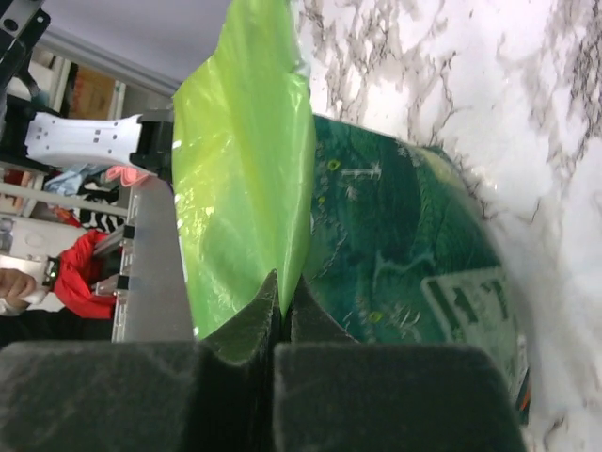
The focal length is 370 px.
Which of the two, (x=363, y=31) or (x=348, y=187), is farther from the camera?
(x=363, y=31)

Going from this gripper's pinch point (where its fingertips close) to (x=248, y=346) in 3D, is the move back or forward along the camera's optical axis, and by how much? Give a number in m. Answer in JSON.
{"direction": "back", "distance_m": 0.073}

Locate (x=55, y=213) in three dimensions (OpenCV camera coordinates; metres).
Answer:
(-1.758, -0.104, 2.585)

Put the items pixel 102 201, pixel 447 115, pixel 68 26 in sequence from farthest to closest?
1. pixel 102 201
2. pixel 68 26
3. pixel 447 115

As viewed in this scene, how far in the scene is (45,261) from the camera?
3.505ft

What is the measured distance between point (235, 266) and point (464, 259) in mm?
132

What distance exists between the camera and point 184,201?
0.565 ft

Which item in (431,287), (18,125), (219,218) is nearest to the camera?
(219,218)

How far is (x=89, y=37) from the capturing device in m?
0.64

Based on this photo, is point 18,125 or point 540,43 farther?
point 18,125

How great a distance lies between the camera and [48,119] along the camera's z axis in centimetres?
47.2

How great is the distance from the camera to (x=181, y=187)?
17.5 cm

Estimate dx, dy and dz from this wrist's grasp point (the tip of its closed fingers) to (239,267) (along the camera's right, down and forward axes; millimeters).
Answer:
(-20, -3, 1)

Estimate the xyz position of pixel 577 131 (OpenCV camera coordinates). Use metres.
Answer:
(0.174, -0.061, 0.232)

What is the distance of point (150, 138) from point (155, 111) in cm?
3.2

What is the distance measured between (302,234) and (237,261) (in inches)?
2.16

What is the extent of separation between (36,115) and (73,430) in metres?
0.58

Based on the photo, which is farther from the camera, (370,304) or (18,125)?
(18,125)

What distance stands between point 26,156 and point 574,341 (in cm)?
61.7

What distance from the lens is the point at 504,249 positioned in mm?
252

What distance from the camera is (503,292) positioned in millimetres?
217

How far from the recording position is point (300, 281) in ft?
0.42

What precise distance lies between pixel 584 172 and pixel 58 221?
303.3 cm

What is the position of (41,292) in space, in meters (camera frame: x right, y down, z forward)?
(-0.748, 0.184, 1.043)

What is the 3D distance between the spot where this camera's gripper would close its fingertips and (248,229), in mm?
25

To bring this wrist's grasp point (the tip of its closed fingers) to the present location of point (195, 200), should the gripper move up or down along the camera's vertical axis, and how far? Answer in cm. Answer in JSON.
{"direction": "up", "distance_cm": 3.2}

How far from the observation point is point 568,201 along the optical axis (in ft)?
0.75
